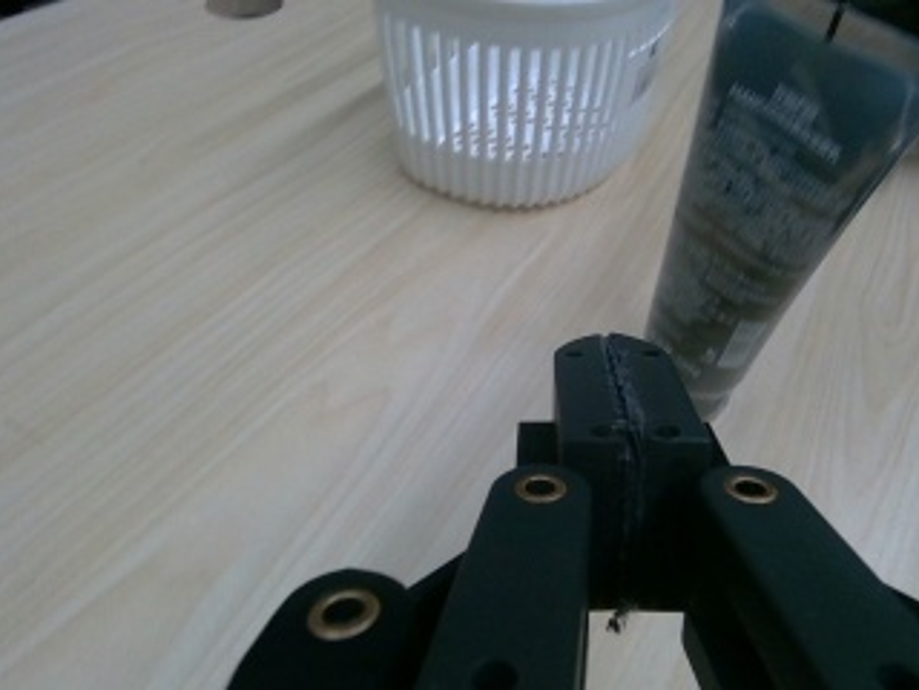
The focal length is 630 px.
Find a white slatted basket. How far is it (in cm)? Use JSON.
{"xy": [518, 76], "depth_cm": 24.7}
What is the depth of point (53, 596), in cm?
17.7
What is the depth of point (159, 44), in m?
0.376
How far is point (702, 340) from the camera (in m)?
0.198
